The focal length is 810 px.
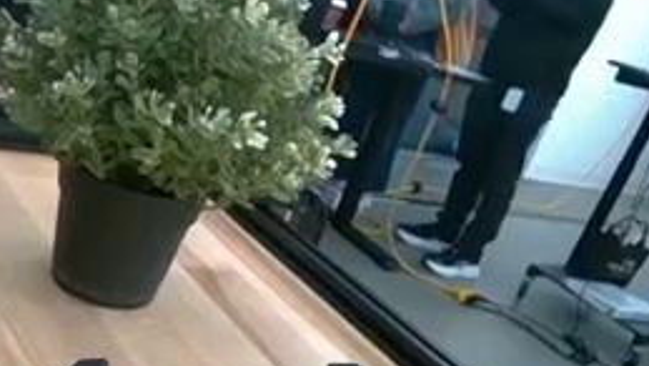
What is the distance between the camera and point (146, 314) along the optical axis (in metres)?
0.462

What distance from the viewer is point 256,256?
61.0 centimetres

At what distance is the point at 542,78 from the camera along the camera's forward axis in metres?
2.992

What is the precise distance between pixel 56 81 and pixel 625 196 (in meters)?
3.491

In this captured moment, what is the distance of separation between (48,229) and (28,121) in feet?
0.515

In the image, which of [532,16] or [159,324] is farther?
[532,16]

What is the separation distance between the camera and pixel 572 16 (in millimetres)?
2911

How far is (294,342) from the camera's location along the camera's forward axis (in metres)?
0.503

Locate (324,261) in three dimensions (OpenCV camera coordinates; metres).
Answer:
(-0.003, 0.058, 0.607)

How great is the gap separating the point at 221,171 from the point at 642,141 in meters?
3.382

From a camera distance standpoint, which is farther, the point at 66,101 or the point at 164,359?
the point at 164,359

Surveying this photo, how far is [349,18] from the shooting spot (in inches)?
115.19

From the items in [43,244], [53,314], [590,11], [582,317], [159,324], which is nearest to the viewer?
[53,314]

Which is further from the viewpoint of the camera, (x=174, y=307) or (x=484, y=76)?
(x=484, y=76)

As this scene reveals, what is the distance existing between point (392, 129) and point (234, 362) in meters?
2.892

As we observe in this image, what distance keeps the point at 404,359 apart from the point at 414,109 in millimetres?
2830

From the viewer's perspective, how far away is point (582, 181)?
4.310 m

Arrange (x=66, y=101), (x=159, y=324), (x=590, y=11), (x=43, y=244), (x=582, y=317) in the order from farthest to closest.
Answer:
1. (x=582, y=317)
2. (x=590, y=11)
3. (x=43, y=244)
4. (x=159, y=324)
5. (x=66, y=101)

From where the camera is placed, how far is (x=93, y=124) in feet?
1.235

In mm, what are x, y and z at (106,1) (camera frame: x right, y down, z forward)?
(-103, -85, 377)

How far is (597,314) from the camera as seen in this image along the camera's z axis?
335.6 cm

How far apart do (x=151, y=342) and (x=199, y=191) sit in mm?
95

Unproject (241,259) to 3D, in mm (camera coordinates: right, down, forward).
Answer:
(-62, 56, 595)
